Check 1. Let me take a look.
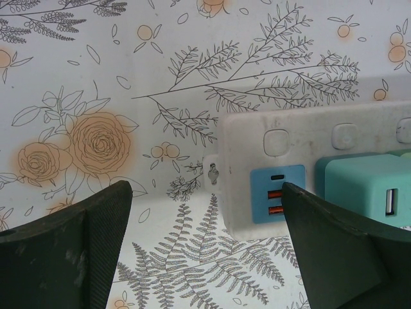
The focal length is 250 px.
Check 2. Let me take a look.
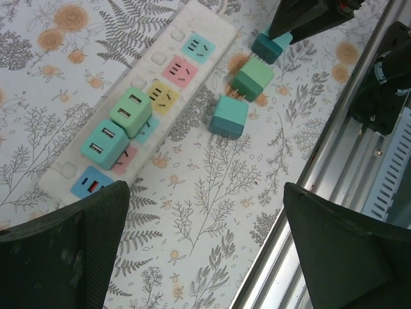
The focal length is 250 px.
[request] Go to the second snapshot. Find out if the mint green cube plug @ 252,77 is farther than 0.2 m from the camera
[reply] yep
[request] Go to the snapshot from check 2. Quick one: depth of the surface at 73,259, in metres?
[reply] 0.087 m
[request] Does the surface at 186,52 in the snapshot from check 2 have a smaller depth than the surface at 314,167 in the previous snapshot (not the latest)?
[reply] nope
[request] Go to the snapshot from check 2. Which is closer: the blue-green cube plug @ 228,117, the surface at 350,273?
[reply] the surface at 350,273
